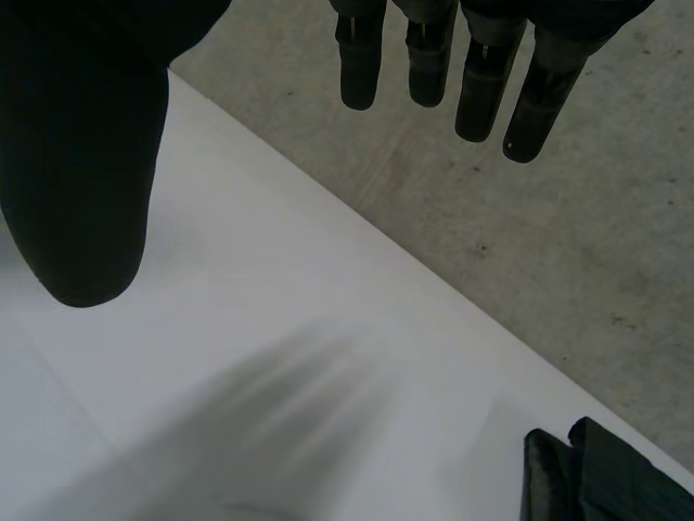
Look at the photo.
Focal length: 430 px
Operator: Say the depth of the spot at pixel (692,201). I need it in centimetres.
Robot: 52.2 cm.
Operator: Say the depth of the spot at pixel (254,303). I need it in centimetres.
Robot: 34.8 cm.
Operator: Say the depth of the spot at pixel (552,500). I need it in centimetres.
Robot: 30.1 cm.
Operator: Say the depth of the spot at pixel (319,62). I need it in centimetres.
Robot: 71.6 cm.
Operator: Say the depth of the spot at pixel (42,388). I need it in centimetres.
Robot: 20.3 cm.
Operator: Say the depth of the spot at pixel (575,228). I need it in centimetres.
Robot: 58.4 cm.
